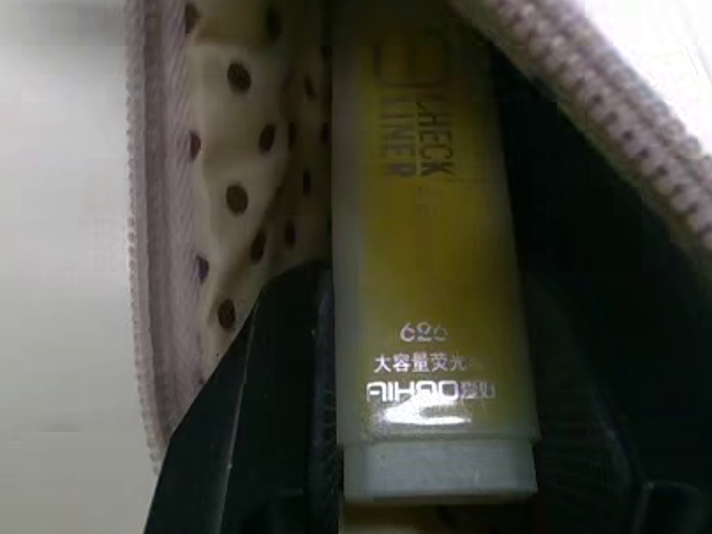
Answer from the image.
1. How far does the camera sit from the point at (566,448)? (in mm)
Estimated at 70 mm.
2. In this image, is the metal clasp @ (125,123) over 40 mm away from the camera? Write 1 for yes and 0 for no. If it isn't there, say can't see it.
can't see it
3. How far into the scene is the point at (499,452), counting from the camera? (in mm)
It's 76 mm away.
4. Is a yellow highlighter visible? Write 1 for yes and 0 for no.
1
